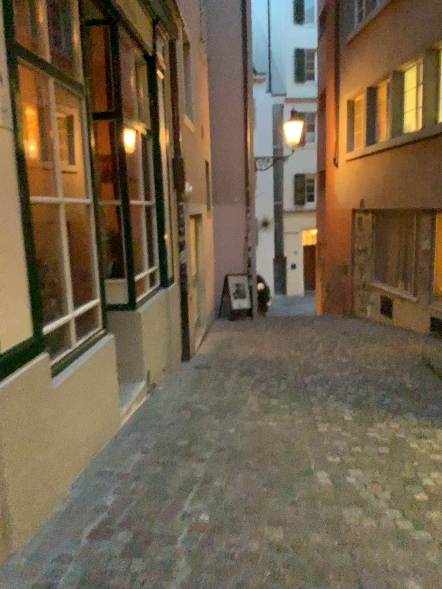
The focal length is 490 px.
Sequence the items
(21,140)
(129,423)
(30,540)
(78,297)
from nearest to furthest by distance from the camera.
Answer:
(30,540)
(21,140)
(78,297)
(129,423)

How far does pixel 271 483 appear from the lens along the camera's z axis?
295cm

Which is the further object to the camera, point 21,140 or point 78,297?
point 78,297

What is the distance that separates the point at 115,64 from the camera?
4371 mm

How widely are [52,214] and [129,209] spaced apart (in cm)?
146

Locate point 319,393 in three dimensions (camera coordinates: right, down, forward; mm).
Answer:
(985, 1039, 4863)

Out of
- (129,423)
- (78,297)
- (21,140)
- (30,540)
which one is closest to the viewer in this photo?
(30,540)

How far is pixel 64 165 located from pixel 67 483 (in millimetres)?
2131

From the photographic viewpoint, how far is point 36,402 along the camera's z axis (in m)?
2.44

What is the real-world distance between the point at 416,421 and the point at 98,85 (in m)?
3.82

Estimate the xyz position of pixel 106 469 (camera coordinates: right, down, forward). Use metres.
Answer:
(-0.72, 1.14, 3.12)

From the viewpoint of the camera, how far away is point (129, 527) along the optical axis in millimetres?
2438

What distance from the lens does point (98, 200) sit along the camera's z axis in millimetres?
4215

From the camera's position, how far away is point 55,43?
3434mm

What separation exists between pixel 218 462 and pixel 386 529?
1149mm

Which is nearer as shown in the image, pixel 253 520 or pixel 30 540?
pixel 30 540

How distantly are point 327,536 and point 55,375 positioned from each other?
1639 millimetres

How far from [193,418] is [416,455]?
1.74m

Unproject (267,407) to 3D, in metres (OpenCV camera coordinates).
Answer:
(0.43, 1.08, 4.48)

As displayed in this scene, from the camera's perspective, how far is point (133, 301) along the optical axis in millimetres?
4891

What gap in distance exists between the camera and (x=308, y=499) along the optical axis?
2.76 m

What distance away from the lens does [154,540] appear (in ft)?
7.63
